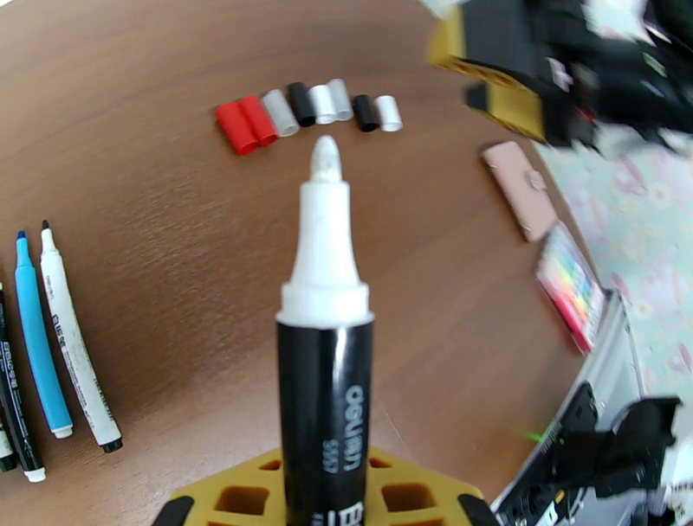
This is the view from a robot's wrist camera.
Query: Between the point at 520,408 and the black marker at 325,363, how far is it? (in meters)
Result: 0.308
Query: When you look at this picture and think about how far things are from the camera, which would you say is nearer, the point at 372,64 or the black marker at 325,363?
Result: black marker at 325,363
Query: depth check: the point at 109,208 vs the point at 376,195, which is farther
Result: point at 376,195
Query: how far away is the point at 167,216 from the camera in this shot
(in meters)
Result: 0.205
Query: Tell me the distance from the camera to the point at 520,408. (in meters)
Result: 0.280
